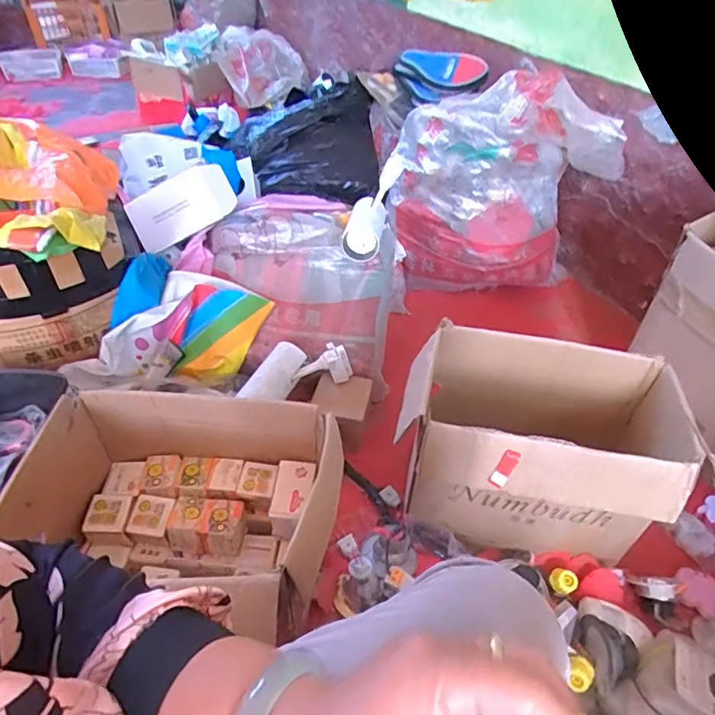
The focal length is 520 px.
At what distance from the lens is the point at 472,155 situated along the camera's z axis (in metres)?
1.092

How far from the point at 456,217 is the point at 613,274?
59.2cm

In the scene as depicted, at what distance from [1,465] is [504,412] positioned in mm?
876

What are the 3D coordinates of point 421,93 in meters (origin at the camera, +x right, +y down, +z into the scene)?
(0.176, -0.720, 1.408)

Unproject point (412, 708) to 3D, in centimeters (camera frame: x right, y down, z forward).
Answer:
(2.0, 12.5, 18.4)

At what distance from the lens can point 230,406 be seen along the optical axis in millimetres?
661

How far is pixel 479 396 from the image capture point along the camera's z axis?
3.116 ft

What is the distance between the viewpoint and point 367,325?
3.498ft

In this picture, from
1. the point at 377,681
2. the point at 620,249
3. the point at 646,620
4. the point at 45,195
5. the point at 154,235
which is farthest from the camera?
the point at 620,249

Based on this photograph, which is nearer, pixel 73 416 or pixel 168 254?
pixel 73 416

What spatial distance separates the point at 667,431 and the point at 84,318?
1.013 meters

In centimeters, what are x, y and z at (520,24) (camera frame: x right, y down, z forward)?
(43.7, -89.5, 138.7)

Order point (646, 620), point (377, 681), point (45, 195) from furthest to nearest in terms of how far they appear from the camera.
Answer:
point (45, 195) → point (646, 620) → point (377, 681)

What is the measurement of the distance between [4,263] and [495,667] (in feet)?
3.097

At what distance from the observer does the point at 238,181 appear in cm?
139.6

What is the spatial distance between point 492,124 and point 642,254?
0.618 m

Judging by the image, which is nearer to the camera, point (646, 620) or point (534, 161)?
point (646, 620)

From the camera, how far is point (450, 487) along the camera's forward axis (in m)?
0.787

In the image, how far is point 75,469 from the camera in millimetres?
682

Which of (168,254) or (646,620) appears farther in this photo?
(168,254)

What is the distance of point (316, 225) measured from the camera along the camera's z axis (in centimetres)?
111.9

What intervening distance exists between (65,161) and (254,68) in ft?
4.869

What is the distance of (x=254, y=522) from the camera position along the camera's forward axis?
750 mm
